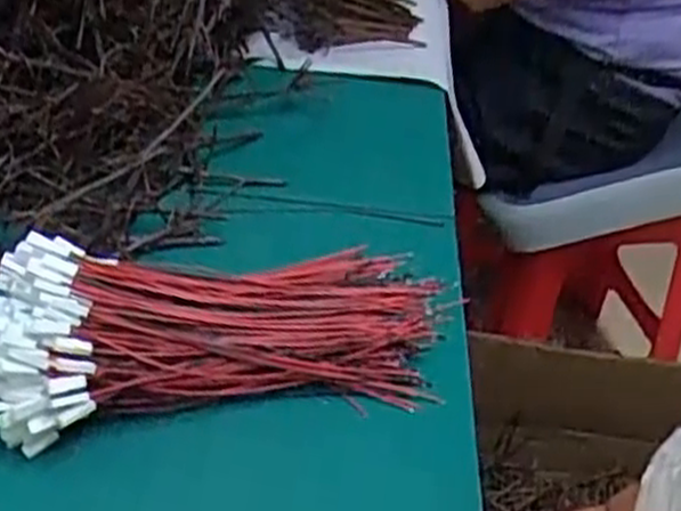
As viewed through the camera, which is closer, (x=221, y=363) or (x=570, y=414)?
(x=221, y=363)

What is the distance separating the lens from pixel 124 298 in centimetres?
49.6

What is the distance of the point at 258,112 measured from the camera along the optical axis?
73.8cm

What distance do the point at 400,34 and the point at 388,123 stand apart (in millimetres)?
129

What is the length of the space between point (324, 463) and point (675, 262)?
1.022 m

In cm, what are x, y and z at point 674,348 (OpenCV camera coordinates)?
(56.7, 15.8, 156.6)

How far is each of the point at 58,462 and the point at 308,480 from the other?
0.141 meters

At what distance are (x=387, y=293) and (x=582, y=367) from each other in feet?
2.293

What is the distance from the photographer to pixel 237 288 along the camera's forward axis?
1.749 ft

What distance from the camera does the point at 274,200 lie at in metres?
0.672

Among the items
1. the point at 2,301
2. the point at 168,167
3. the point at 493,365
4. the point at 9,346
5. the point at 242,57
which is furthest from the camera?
the point at 493,365

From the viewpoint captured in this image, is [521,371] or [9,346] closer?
[9,346]

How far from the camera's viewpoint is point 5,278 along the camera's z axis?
1.651 ft

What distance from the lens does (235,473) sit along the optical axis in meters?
0.522

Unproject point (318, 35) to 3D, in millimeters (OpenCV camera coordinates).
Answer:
(-20, -201, 835)

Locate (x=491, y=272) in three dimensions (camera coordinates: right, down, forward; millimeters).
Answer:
(216, 24, 1320)

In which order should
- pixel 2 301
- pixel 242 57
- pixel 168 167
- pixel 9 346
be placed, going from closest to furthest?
pixel 9 346 < pixel 2 301 < pixel 168 167 < pixel 242 57

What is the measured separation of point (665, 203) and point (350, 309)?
2.727 ft

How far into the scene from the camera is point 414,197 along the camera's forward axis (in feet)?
2.879

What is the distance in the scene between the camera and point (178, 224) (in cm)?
61.6

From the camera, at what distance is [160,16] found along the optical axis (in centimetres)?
64.4

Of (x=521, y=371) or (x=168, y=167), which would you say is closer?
(x=168, y=167)

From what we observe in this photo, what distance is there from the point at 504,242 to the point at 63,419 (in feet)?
2.816
